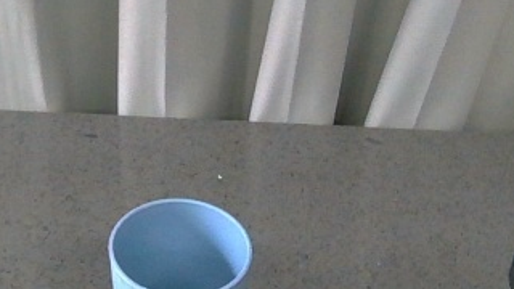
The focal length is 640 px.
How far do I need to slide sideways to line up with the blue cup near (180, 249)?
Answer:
left: 6 mm
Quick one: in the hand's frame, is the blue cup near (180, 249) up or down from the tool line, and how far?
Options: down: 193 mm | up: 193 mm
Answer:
down: 193 mm
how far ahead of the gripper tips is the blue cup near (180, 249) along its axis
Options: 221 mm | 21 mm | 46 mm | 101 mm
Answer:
221 mm
